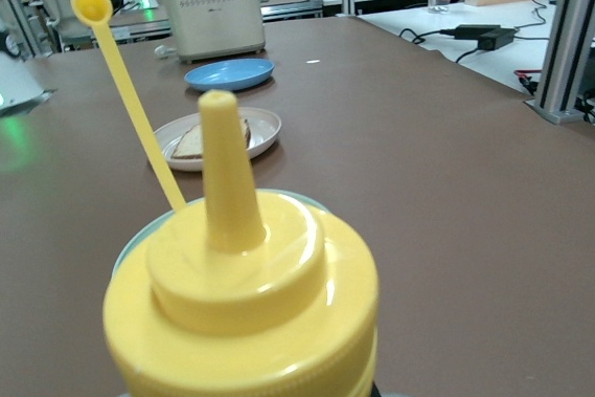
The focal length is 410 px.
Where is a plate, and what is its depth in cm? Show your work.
Position in the image: (234, 71)
Edges: (186, 81), (272, 70)
Size in the image = sqrt((272 - 186)**2 + (81 - 70)**2) = 87 px
True size ~ 19.2 cm
Depth = focal length * true size / size in the image = 410 * 19.2 / 87 = 90.5 cm
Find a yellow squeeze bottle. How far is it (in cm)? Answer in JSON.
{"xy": [238, 312], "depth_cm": 7.2}
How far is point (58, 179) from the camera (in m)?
0.565
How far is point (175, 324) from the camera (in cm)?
7.6
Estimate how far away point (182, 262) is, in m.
0.078
